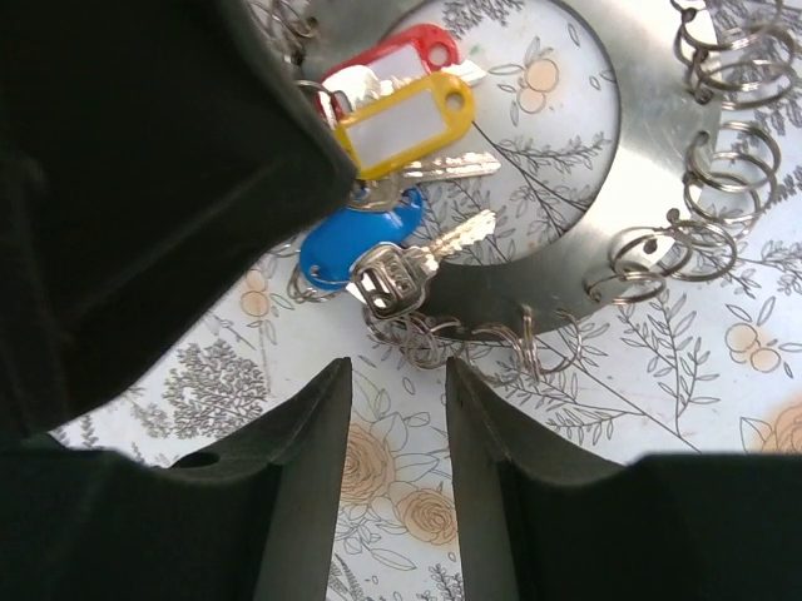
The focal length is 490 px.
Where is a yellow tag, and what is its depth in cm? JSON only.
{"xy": [427, 115], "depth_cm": 15.7}
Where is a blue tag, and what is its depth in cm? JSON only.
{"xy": [332, 247], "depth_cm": 16.8}
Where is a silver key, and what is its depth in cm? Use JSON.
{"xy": [391, 276], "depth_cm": 16.8}
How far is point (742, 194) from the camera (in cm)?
14.7
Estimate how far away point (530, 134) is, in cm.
15.8
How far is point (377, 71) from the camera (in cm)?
15.8
